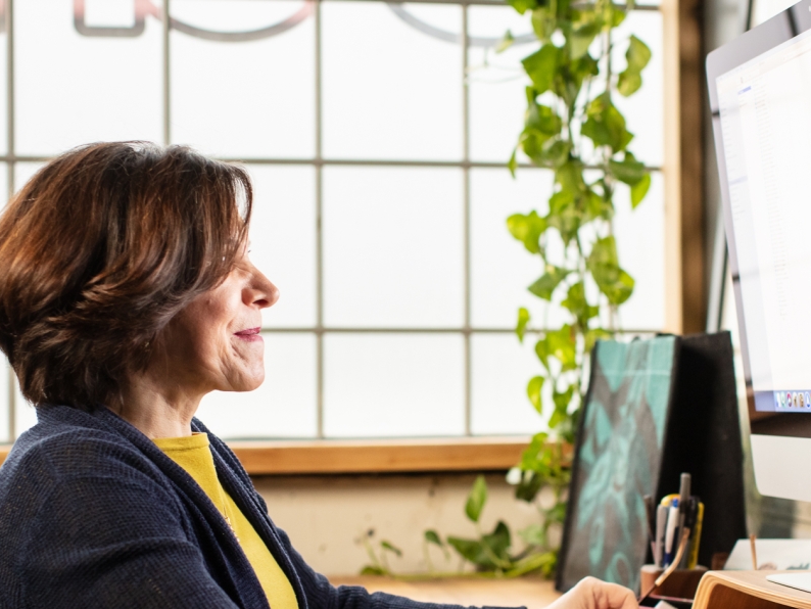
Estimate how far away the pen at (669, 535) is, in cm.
159.1
